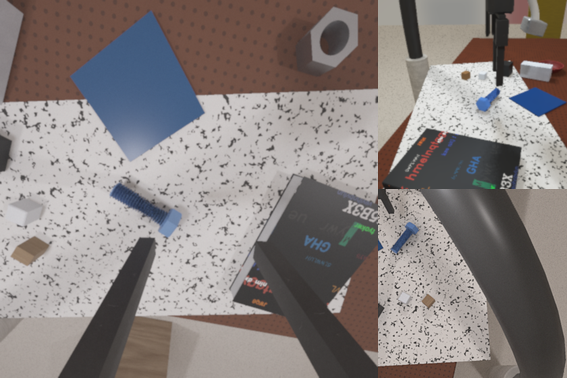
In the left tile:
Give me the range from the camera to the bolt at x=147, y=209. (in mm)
175
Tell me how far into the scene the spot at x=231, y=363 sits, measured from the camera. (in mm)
1203
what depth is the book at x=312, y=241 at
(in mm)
187
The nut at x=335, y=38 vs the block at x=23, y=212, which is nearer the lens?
nut
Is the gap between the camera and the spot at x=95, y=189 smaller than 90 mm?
no
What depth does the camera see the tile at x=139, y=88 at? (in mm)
158
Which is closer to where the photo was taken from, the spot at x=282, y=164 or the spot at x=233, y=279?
spot at x=282, y=164
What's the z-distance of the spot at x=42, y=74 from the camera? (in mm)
159
